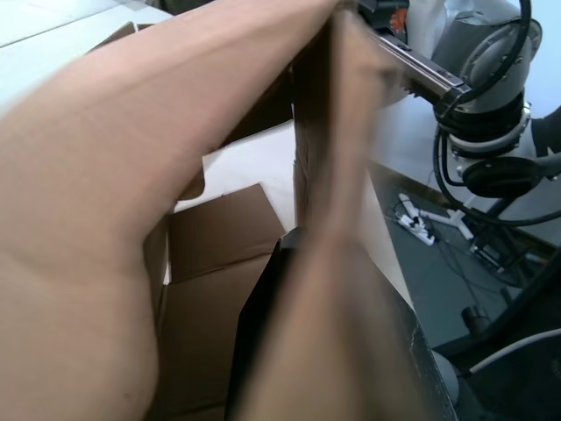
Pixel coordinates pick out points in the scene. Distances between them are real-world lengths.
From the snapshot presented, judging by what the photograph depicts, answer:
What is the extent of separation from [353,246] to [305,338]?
20 mm

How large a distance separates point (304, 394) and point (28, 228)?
0.049 metres

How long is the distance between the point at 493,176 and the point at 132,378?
33.0 cm

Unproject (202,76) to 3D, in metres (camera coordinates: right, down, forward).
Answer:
(-0.014, -0.022, 0.057)

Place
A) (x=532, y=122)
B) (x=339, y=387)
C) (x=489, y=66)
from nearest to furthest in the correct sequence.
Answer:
(x=339, y=387), (x=489, y=66), (x=532, y=122)

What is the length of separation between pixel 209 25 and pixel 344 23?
0.98 inches

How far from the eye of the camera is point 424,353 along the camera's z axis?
64 mm

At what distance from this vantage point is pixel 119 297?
0.056 meters

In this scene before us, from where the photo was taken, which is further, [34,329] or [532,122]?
[532,122]

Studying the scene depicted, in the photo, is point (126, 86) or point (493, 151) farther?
point (493, 151)

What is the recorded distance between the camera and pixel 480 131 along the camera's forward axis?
0.278 meters

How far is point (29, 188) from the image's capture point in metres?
0.053

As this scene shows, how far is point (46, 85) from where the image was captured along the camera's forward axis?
61mm

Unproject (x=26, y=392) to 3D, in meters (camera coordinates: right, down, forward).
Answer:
(-0.037, 0.027, 0.049)

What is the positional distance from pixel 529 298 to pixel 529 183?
25.4 centimetres

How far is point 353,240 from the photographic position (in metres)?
0.064

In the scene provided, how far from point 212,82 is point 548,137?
33.5 centimetres

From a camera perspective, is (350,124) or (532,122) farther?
(532,122)

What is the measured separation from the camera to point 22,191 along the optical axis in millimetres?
53

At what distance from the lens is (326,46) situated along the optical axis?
6.7cm

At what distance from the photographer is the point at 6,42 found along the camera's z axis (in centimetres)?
34.6

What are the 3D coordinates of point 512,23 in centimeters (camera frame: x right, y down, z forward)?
(13.7, -11.0, 20.4)

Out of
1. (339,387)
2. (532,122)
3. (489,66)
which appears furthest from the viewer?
(532,122)
